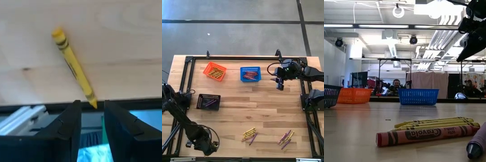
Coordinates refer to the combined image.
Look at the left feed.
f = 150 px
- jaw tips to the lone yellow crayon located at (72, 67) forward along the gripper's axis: 0.9 in
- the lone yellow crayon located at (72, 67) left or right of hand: left
